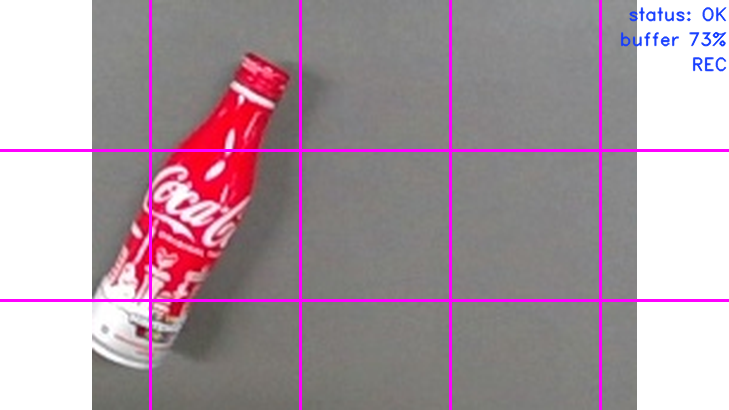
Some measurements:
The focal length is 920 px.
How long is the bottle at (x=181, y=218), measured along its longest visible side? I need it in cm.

Roughly 19.0 centimetres.

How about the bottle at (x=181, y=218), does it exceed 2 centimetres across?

Yes.

